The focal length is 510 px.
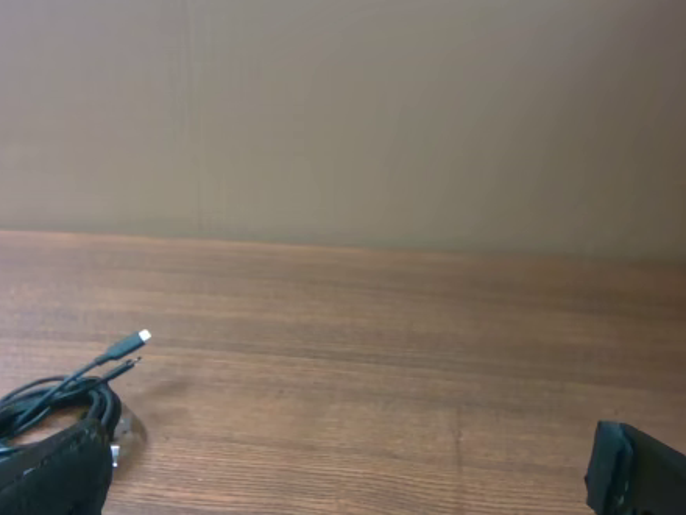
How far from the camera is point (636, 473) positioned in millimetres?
81

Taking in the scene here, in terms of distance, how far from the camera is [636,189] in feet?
1.95

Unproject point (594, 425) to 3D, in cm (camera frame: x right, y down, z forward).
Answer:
(18.3, 12.1, 35.8)

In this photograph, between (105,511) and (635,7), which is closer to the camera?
(105,511)

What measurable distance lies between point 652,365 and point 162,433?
0.40 metres

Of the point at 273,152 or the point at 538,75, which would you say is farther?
the point at 273,152

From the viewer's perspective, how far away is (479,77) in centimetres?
55.7

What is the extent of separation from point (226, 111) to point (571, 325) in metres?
0.44

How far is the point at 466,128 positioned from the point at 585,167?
150 mm

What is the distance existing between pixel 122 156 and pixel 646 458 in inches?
25.74

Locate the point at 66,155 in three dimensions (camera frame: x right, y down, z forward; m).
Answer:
(-0.341, -0.126, 0.633)

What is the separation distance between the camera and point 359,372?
41.1 centimetres

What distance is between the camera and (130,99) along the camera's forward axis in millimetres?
598

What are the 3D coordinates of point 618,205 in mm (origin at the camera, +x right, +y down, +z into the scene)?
(336, -64, 604)

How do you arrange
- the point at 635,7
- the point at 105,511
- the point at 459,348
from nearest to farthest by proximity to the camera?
the point at 105,511 → the point at 459,348 → the point at 635,7

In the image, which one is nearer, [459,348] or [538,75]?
[459,348]

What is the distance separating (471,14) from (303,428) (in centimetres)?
44.8

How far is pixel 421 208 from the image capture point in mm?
626

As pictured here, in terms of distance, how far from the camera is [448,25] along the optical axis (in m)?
0.54

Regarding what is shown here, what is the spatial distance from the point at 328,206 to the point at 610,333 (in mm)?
345

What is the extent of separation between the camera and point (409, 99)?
1.879 ft

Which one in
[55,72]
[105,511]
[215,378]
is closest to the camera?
[105,511]

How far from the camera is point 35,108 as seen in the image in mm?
611
